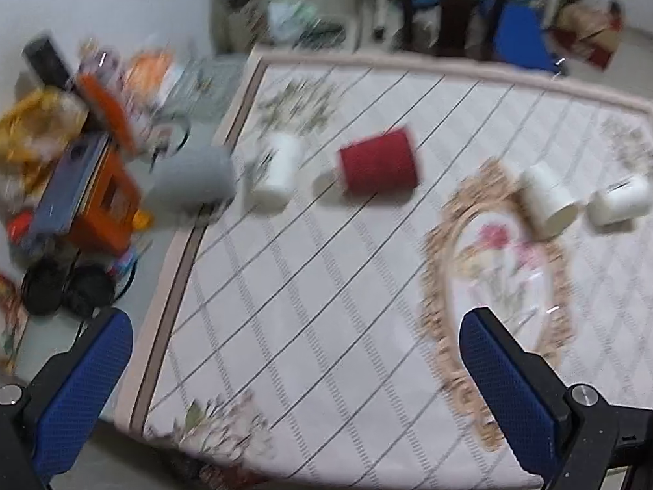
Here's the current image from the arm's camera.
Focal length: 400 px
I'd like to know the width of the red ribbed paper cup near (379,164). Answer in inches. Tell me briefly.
It's about 4.0 inches across.

